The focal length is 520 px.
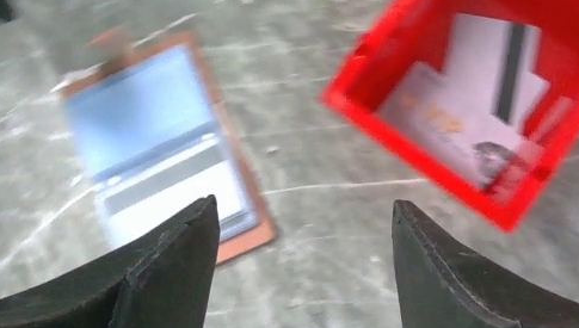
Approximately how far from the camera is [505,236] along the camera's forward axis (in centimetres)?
32.3

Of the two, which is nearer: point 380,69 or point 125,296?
point 125,296

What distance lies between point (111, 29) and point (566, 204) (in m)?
0.338

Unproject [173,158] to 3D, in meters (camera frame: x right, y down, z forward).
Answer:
(-0.077, -0.004, 0.351)

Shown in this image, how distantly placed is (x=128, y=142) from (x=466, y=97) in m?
0.228

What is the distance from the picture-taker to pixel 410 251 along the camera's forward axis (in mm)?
116

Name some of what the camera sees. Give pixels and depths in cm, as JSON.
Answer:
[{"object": "red bin", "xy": [405, 7], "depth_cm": 27.1}, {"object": "credit cards", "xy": [475, 73], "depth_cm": 33.2}]

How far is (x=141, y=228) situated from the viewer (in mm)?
347

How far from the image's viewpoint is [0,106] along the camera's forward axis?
1.282 feet

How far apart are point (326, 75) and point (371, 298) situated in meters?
0.151

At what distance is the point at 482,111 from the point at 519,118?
0.079 ft

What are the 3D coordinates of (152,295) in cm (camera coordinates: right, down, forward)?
(-2.5, 2.4, 9.6)

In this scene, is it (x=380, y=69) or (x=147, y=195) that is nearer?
(x=380, y=69)

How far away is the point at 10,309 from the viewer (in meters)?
0.076

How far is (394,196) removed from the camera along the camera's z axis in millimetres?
337

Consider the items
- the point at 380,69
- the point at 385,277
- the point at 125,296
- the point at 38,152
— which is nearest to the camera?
the point at 125,296

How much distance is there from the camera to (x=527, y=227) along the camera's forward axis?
12.68 inches

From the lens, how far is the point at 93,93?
1.219 feet
